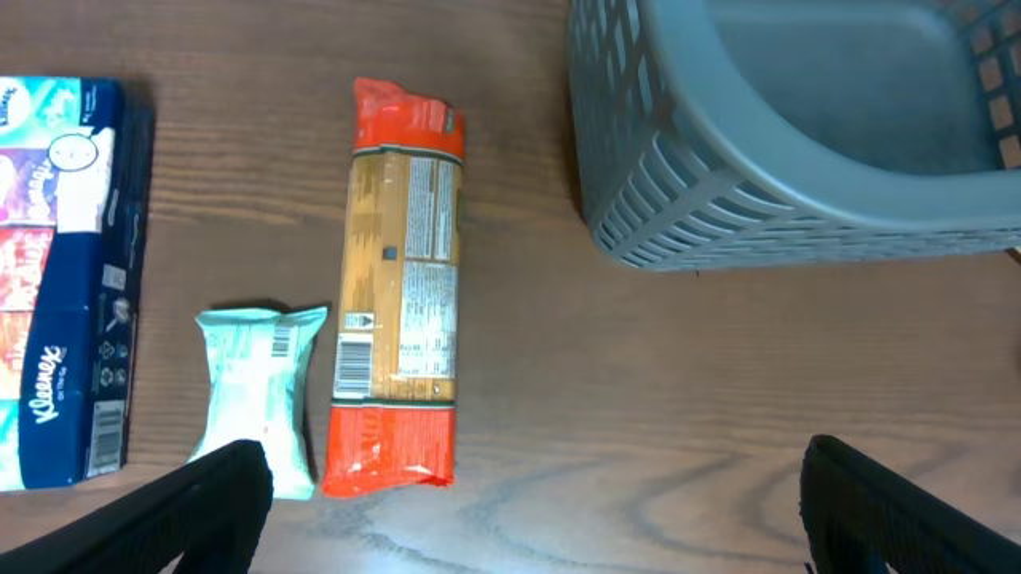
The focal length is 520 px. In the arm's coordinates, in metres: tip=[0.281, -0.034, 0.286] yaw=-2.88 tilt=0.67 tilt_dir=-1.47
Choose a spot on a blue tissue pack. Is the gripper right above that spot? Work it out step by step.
Blue tissue pack: at (64, 367)
Where the gripper would land: (462, 415)
Gap right in the picture ≈ -0.241 m
Gap up in the picture ≈ 0.028 m
Picture right, in the arm's axes = (cos(yaw), sin(yaw)) = (cos(-2.88), sin(-2.88)) = (-0.966, -0.259)
Picture up, in the arm's axes = (-sin(yaw), cos(yaw)) = (0.259, -0.966)
Move = gap right × picture right + gap up × picture up = -0.241 × (-0.966, -0.259) + 0.028 × (0.259, -0.966) = (0.240, 0.035) m
New position = tip + move = (0.281, -0.034) + (0.240, 0.035) = (0.521, 0.001) m
Distance to move = √(0.240² + 0.035²) = 0.243 m
Lined up (within 0.02 m)? 0.243 ≥ 0.02, so no
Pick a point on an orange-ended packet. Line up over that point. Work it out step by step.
Orange-ended packet: at (402, 287)
Where the gripper would land: (462, 415)
Gap right in the picture ≈ -0.044 m
Gap up in the picture ≈ 0.086 m
Picture right, in the arm's axes = (cos(yaw), sin(yaw)) = (cos(-2.88), sin(-2.88)) = (-0.966, -0.259)
Picture up, in the arm's axes = (-sin(yaw), cos(yaw)) = (0.259, -0.966)
Move = gap right × picture right + gap up × picture up = -0.044 × (-0.966, -0.259) + 0.086 × (0.259, -0.966) = (0.065, -0.072) m
New position = tip + move = (0.281, -0.034) + (0.065, -0.072) = (0.346, -0.106) m
Distance to move = √(0.065² + (-0.072)²) = 0.097 m
Already lined up (within 0.02 m)? 0.097 ≥ 0.02, so no
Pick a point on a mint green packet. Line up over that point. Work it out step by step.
Mint green packet: at (257, 391)
Where the gripper would land: (462, 415)
Gap right in the picture ≈ -0.135 m
Gap up in the picture ≈ 0.015 m
Picture right, in the arm's axes = (cos(yaw), sin(yaw)) = (cos(-2.88), sin(-2.88)) = (-0.966, -0.259)
Picture up, in the arm's axes = (-sin(yaw), cos(yaw)) = (0.259, -0.966)
Move = gap right × picture right + gap up × picture up = -0.135 × (-0.966, -0.259) + 0.015 × (0.259, -0.966) = (0.134, 0.020) m
New position = tip + move = (0.281, -0.034) + (0.134, 0.020) = (0.415, -0.014) m
Distance to move = √(0.134² + 0.020²) = 0.135 m
Already lined up (within 0.02 m)? 0.135 ≥ 0.02, so no
